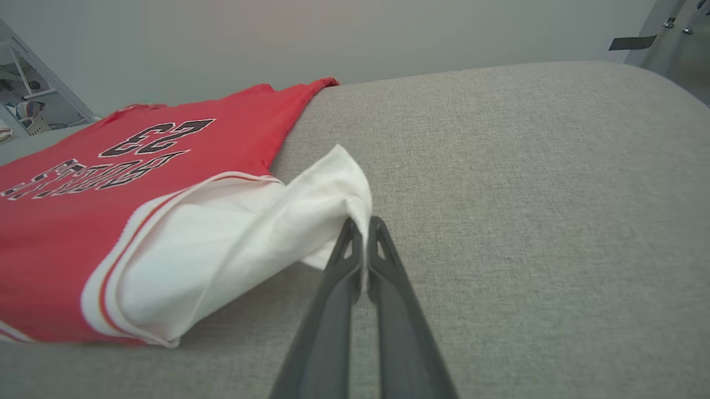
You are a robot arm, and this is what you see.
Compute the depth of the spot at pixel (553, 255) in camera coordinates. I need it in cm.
15.0 cm
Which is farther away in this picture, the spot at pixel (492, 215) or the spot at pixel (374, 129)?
The spot at pixel (374, 129)
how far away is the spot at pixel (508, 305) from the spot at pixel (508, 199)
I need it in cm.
7.1 cm
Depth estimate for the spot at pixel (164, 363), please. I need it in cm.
14.4 cm
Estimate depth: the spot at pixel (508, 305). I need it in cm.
13.8 cm
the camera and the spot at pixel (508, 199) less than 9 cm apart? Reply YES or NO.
NO
